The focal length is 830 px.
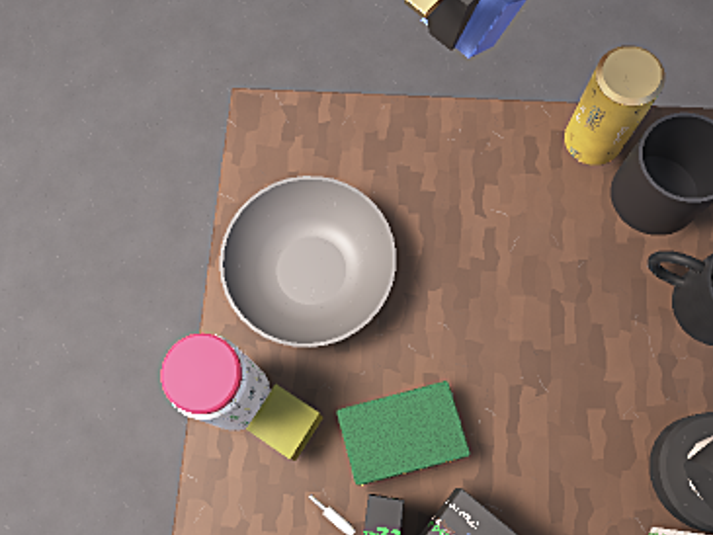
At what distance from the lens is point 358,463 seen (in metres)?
0.689

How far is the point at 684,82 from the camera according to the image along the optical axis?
4.852 ft

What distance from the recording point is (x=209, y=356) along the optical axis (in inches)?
23.50

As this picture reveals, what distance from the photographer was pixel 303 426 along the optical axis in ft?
2.252

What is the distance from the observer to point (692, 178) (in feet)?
2.526
